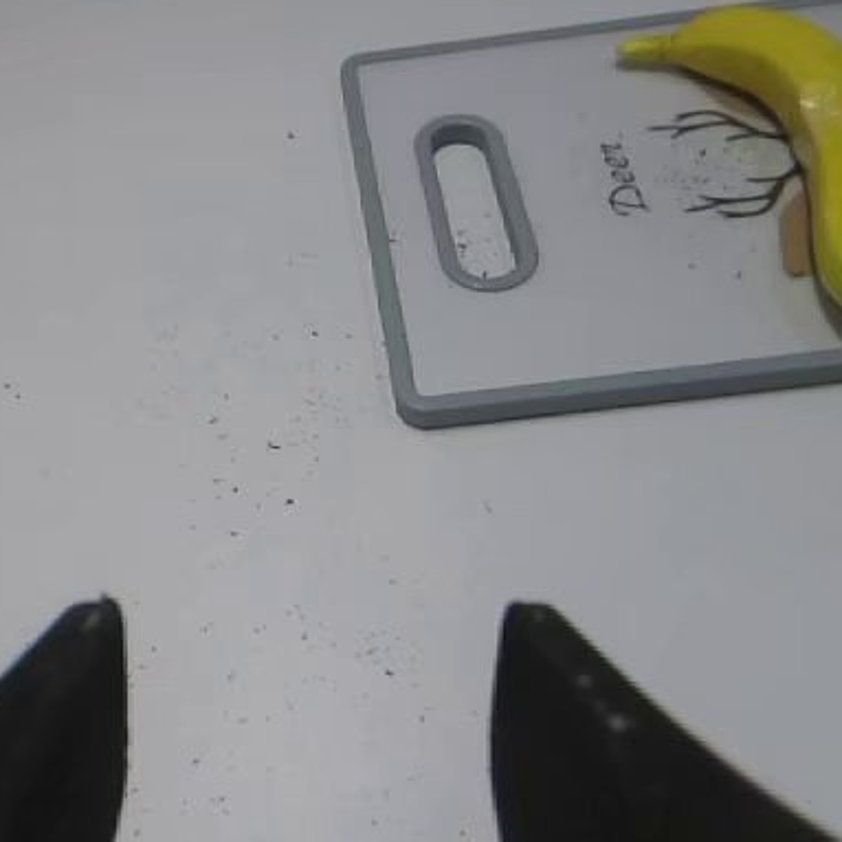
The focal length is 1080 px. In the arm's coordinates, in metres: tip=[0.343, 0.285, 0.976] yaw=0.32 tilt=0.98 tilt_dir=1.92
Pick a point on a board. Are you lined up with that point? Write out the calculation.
Board: at (636, 372)
Going straight down, the gripper lands: below the picture
Gap right in the picture ≈ 0.115 m
Gap up in the picture ≈ 0.199 m
Picture right, in the arm's axes = (cos(yaw), sin(yaw)) = (cos(0.32), sin(0.32)) = (0.949, 0.315)
Picture up, in the arm's axes = (-sin(yaw), cos(yaw)) = (-0.315, 0.949)
Move = gap right × picture right + gap up × picture up = 0.115 × (0.949, 0.315) + 0.199 × (-0.315, 0.949) = (0.046, 0.225) m
Goal = tip + move = (0.343, 0.285) + (0.046, 0.225) = (0.389, 0.510) m
Length of the move = √(0.046² + 0.225²) = 0.230 m
Lined up (within 0.02 m)? 0.230 ≥ 0.02, so no
